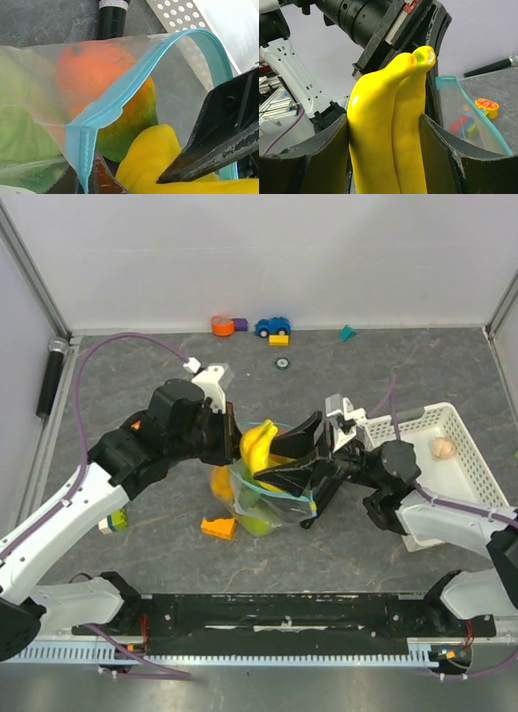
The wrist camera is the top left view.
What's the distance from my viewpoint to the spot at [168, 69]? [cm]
~47.9 cm
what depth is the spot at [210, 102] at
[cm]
~17.4 cm
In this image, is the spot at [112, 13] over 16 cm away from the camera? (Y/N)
Y
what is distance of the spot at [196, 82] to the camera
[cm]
~49.8 cm
